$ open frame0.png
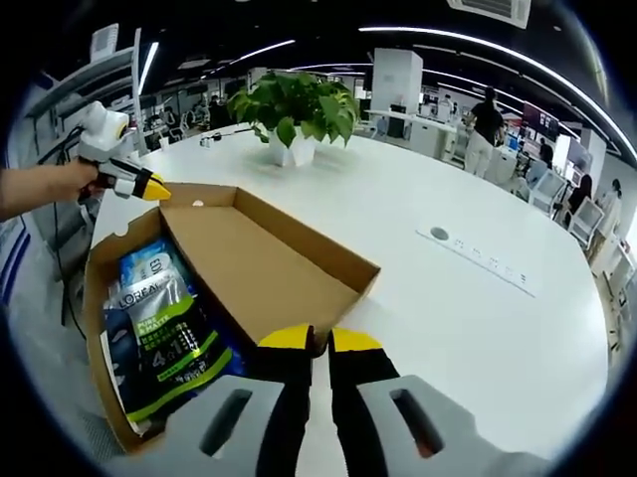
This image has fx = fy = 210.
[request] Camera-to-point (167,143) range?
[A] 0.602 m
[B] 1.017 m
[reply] B
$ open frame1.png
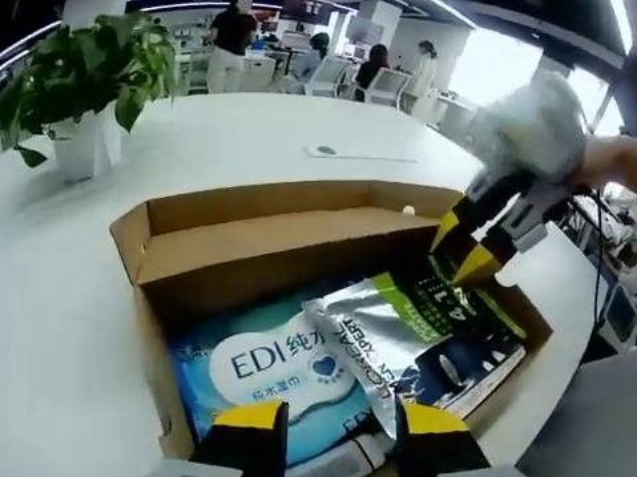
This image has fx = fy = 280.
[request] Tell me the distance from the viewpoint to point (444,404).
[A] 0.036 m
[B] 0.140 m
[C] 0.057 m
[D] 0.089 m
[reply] B
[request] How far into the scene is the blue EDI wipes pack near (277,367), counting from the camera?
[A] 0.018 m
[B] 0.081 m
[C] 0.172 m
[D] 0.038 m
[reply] C
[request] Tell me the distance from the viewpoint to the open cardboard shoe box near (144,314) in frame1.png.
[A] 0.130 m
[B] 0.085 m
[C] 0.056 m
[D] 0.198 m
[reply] A
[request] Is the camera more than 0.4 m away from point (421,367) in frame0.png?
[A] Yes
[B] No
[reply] B
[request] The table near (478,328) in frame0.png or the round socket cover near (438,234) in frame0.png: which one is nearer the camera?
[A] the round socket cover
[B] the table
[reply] B
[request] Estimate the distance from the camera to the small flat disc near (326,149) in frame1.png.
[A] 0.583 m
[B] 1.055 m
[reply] A
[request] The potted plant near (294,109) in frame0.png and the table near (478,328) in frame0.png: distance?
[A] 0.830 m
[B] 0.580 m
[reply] B
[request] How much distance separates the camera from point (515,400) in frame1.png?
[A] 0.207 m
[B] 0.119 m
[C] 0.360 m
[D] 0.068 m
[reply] A
